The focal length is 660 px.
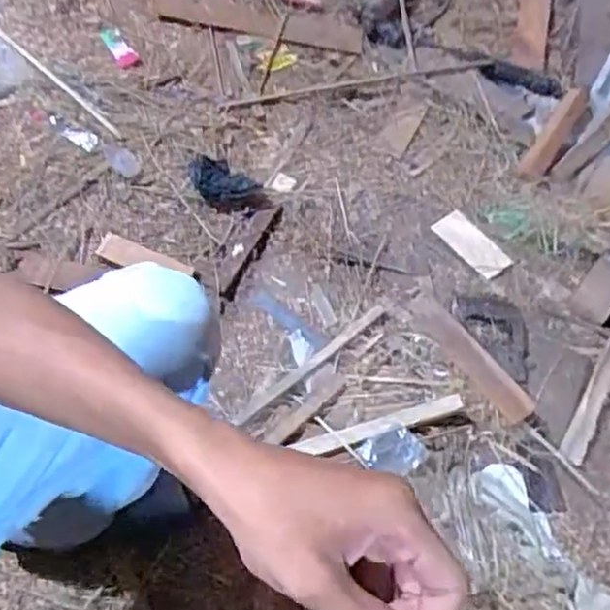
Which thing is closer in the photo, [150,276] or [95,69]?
[150,276]

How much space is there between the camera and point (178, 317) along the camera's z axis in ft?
1.401

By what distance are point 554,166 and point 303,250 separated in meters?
0.460

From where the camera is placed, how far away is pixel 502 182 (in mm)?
1119

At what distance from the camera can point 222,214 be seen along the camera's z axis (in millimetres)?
1002

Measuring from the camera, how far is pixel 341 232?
102.0 centimetres

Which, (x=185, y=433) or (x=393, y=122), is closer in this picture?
(x=185, y=433)

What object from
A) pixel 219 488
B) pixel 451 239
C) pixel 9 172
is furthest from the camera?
pixel 451 239

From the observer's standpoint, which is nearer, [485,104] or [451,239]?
[451,239]

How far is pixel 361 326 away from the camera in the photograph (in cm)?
94.0

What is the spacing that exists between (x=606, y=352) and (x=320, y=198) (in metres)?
0.478

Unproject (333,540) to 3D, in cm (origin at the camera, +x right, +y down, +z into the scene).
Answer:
(1.2, 9.9, 27.2)

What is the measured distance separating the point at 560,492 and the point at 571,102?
0.698m

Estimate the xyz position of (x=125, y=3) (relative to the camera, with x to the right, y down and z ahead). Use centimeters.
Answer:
(-30.2, -50.4, 110.5)

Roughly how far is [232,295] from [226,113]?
310mm

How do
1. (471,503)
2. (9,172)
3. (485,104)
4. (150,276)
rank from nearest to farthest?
(150,276) → (471,503) → (9,172) → (485,104)

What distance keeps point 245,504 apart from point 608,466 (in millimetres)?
787

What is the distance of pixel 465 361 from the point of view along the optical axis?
0.926 metres

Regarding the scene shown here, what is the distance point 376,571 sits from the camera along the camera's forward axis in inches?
11.63

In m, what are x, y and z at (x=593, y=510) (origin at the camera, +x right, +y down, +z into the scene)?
(0.378, 0.272, 0.888)

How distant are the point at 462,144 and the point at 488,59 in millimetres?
210

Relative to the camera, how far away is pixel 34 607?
27.76 inches

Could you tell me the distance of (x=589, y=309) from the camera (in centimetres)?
102.5
